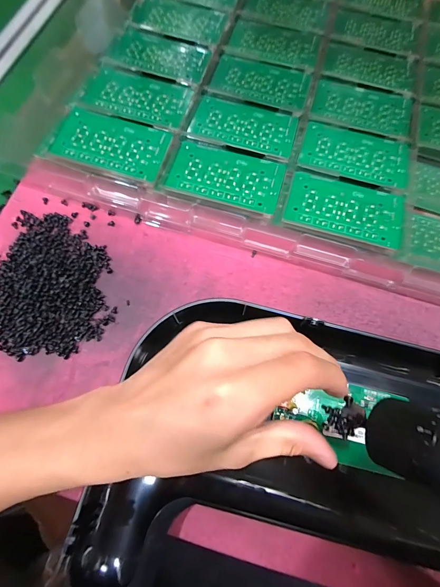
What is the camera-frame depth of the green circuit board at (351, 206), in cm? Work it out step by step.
Edge pixels: (288, 196), (403, 224)
Actual size parallel to the image plane ≈ 11.2 cm
Size in the image = √((403 - 288)² + (224 - 196)²) = 118 px
Focal length ≈ 320 px
Depth = focal length × actual size / size in the image = 320 × 11.2 / 118 = 30.4 cm
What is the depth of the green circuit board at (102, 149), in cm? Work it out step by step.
Edge pixels: (57, 130), (163, 159)
Actual size parallel to the image plane ≈ 10.8 cm
Size in the image = √((163 - 57)² + (159 - 130)²) = 110 px
Depth = focal length × actual size / size in the image = 320 × 10.8 / 110 = 31.4 cm
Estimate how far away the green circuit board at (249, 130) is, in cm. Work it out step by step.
Edge pixels: (194, 115), (293, 140)
Actual size parallel to the image plane ≈ 10.7 cm
Size in the image = √((293 - 194)² + (140 - 115)²) = 102 px
Depth = focal length × actual size / size in the image = 320 × 10.7 / 102 = 33.6 cm
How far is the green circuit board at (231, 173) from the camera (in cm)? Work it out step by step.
Edge pixels: (172, 163), (279, 190)
Actual size parallel to the image plane ≈ 10.6 cm
Size in the image = √((279 - 172)² + (190 - 163)²) = 110 px
Depth = focal length × actual size / size in the image = 320 × 10.6 / 110 = 30.8 cm
